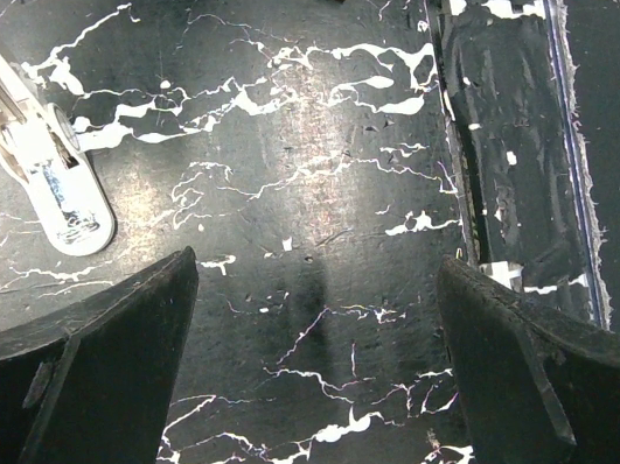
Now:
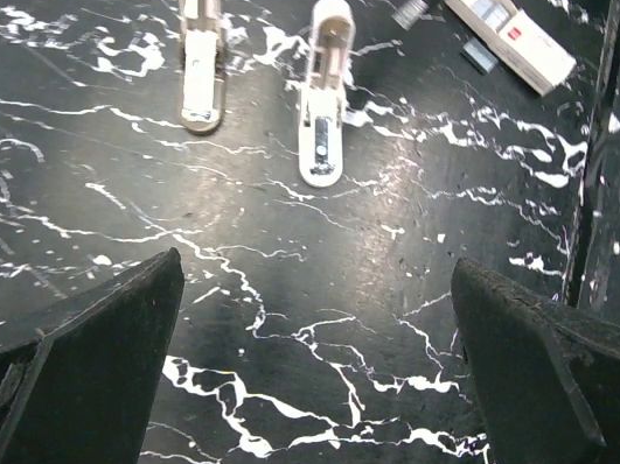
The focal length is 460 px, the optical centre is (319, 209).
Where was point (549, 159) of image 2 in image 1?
[390, 82]
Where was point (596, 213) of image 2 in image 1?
[473, 127]
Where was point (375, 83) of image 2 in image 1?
[115, 76]
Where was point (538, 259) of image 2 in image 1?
[422, 215]
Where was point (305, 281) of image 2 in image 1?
hidden
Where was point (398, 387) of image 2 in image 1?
[306, 452]
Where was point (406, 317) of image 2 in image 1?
[282, 364]
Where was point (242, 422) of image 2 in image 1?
out of view
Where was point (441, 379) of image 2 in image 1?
[357, 416]
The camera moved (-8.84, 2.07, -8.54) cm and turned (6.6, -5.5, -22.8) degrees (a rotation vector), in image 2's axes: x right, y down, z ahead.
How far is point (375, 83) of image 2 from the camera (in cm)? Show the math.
In image 1: (115, 76)
Lens distortion: small
With the camera's turn undone = (115, 76) rotated by (-6.6, 5.5, 22.8) degrees = (223, 78)
Shift in x = 223 - 375 = -152 px
Pixels from centre = 223 - 319 = -96 px
Depth = (focal length × move right - pixels from centre × move ahead) / shift = (460 × (-8.84) - (-96) × (-8.54)) / (-152) = (-4066.4 - 819.84) / (-152) = -4886.24 / (-152) = 32.1 cm
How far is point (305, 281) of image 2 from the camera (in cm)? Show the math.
In image 1: hidden, so can't triangulate
Depth by eye ≈ 29.5 cm
